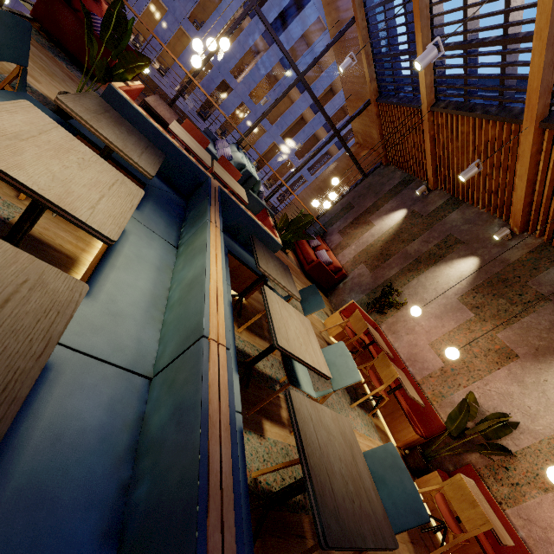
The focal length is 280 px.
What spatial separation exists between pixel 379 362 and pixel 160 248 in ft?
11.9

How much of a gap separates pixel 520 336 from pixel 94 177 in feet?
20.1

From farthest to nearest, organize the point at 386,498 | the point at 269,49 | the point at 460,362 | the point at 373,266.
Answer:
the point at 269,49 > the point at 373,266 > the point at 460,362 > the point at 386,498

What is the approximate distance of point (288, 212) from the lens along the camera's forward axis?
1280cm

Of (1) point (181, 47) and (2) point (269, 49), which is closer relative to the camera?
(2) point (269, 49)

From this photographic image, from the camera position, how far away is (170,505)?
2.49 ft

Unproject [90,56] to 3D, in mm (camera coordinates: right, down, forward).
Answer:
(-1902, -2246, 2824)

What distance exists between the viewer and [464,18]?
4836 millimetres

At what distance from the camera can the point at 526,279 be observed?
5.03 meters

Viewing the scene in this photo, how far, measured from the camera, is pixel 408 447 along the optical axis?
4.70 m

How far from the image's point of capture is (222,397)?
1.02m

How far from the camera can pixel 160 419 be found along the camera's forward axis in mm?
1029

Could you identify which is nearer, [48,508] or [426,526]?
[48,508]

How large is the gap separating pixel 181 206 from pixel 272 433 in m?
2.33

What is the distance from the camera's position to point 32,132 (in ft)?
3.99

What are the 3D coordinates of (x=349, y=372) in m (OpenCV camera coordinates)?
(0.65, 0.86, 2.48)

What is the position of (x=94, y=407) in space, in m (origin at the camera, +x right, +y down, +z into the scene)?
(-0.66, 0.48, 1.01)

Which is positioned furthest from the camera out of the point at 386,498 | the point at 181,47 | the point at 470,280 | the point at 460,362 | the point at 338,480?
the point at 181,47

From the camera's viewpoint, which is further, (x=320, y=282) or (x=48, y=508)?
(x=320, y=282)

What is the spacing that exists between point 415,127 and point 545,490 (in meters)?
7.09

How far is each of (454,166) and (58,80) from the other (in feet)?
25.5

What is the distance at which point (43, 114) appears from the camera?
1.37 metres

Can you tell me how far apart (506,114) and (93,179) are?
6361 millimetres
